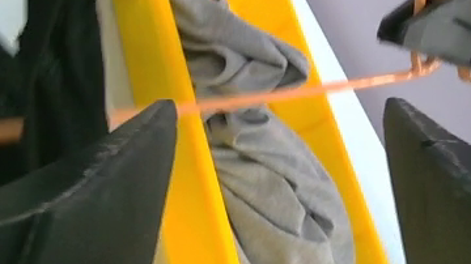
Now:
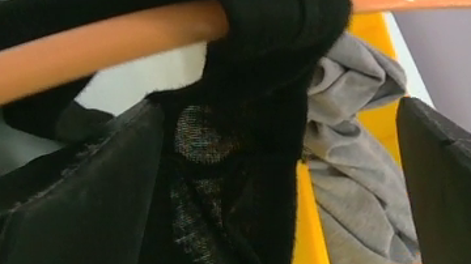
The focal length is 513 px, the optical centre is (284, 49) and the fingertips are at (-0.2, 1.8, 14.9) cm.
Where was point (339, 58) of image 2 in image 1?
[240, 48]
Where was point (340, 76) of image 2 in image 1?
[243, 66]
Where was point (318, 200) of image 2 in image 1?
[228, 186]
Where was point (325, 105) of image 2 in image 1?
[229, 95]
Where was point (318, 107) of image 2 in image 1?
[223, 98]
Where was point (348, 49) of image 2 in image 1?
[249, 38]
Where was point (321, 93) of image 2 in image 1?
[224, 84]
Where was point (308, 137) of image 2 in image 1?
[214, 127]
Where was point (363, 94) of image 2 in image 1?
[267, 82]
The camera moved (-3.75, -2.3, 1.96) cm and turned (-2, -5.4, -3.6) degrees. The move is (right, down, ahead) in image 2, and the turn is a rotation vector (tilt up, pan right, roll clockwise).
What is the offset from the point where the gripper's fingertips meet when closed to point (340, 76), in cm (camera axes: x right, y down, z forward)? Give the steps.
In image 1: (243, 66)
Lens distortion: small
With the camera's turn undone = (243, 66) rotated by (2, 5.4, 3.6) degrees = (291, 47)
Parallax in x = 291 - 340 = -49 px
Pixels from centre = 291 - 284 = 7 px
Depth = (focal length * move right - pixels from centre * move ahead) / parallax = (513 * (-3.75) - 7 * 1.96) / (-49) = (-1923.75 - 13.72) / (-49) = -1937.47 / (-49) = 39.5 cm
Right of the camera = (x - centre x) * depth / focal length = (340 - 284) * 39.5 / 513 = 4.3 cm
Down from the camera = (y - centre y) * depth / focal length = (76 - 49) * 39.5 / 513 = 2.1 cm
Offset = (right, down, depth) - fingertips = (4.3, 2.1, 39.5) - (-0.2, 1.8, 14.9) = (4.5, 0.3, 24.6) cm
Between the fingers? no
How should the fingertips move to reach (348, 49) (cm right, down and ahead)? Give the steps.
In image 1: (249, 38)
Lens distortion: small
With the camera's turn undone = (249, 38) rotated by (2, 5.4, 3.6) degrees = (299, 19)
Parallax in x = 299 - 348 = -49 px
Pixels from centre = 299 - 284 = 15 px
Depth = (focal length * move right - pixels from centre * move ahead) / parallax = (513 * (-3.75) - 15 * 1.96) / (-49) = (-1923.75 - 29.4) / (-49) = -1953.15 / (-49) = 39.9 cm
Right of the camera = (x - centre x) * depth / focal length = (348 - 284) * 39.9 / 513 = 5.0 cm
Down from the camera = (y - centre y) * depth / focal length = (49 - 49) * 39.9 / 513 = 0.0 cm
Offset = (right, down, depth) - fingertips = (5.0, 0.0, 39.9) - (-0.2, 1.8, 14.9) = (5.2, -1.8, 25.0) cm
Between the fingers? no
